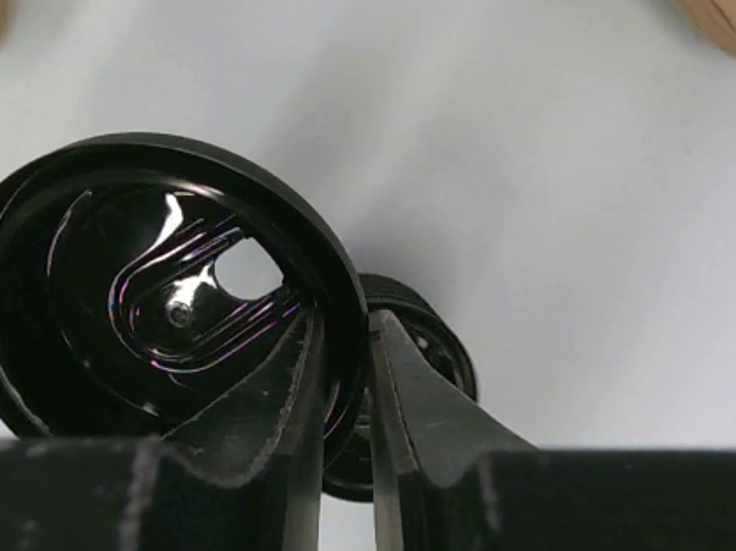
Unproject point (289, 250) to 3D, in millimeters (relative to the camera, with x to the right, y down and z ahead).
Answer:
(-16, -5, 141)

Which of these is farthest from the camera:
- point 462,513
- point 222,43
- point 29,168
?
point 222,43

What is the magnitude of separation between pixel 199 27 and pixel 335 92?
0.075 meters

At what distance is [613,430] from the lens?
390 mm

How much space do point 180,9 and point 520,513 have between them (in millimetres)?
348

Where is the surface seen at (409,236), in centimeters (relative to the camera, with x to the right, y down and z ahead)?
(2.2, -2.1, 36.3)

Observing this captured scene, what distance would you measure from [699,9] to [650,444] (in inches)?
9.15

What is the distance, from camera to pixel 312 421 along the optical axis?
10.5cm

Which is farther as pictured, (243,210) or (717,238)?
(717,238)

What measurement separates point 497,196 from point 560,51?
8.3cm

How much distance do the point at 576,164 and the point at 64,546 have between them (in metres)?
0.366

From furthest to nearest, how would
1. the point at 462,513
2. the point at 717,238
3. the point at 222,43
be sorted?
the point at 717,238 > the point at 222,43 > the point at 462,513

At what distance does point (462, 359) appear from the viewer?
0.950 feet

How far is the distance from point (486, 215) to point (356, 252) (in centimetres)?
7.2

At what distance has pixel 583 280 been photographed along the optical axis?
0.377 m

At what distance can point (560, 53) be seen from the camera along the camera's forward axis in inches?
14.16

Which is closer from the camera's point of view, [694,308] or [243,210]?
[243,210]

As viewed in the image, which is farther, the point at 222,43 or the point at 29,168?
the point at 222,43

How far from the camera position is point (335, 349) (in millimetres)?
146

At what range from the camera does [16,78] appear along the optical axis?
0.330 m

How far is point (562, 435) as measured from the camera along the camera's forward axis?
387mm

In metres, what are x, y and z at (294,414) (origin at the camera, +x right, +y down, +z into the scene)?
(-0.009, 0.018, 0.089)

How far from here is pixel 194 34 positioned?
33.7 centimetres
